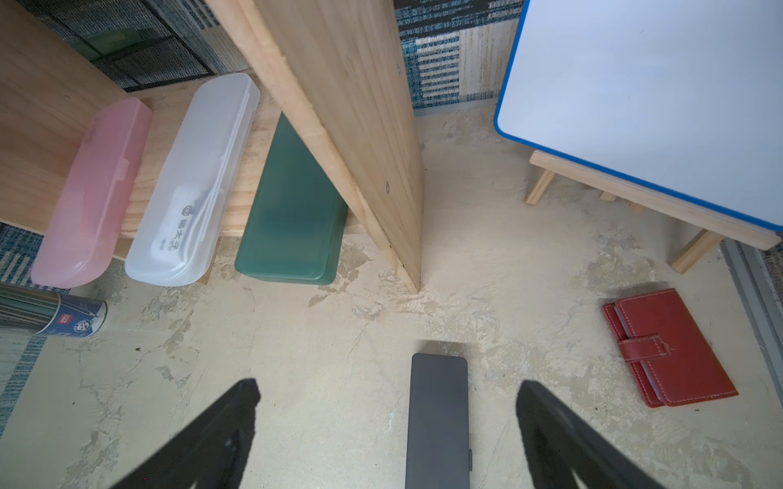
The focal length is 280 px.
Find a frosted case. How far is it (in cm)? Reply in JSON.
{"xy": [172, 248], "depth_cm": 22.9}
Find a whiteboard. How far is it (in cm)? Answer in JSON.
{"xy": [642, 89], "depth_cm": 25.8}
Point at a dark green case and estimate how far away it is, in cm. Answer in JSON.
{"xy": [292, 240], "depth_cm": 20.2}
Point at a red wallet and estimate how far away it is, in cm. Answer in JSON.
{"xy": [681, 375], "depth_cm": 28.5}
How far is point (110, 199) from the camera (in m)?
0.280
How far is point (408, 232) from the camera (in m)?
0.317
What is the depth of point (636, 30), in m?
0.240
